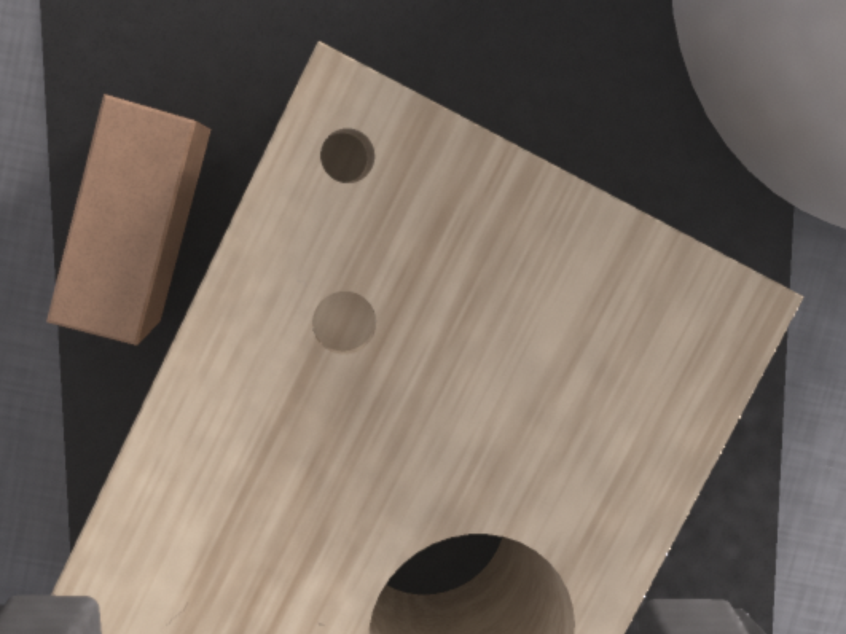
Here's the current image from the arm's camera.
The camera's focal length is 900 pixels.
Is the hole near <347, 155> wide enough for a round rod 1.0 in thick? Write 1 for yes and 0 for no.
0
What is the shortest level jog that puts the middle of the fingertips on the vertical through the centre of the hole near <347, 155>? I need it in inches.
2.4 in
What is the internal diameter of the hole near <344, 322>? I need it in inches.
0.5 in
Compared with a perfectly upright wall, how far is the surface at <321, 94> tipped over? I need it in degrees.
90°
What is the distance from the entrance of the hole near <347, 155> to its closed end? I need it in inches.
0.8 in
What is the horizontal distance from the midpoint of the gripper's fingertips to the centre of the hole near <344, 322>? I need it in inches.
1.0 in
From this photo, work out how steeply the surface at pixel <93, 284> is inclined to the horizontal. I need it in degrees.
0°
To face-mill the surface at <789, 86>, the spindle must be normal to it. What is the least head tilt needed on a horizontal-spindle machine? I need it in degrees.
5°
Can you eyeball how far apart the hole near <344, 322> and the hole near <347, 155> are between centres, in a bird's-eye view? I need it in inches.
1.4 in
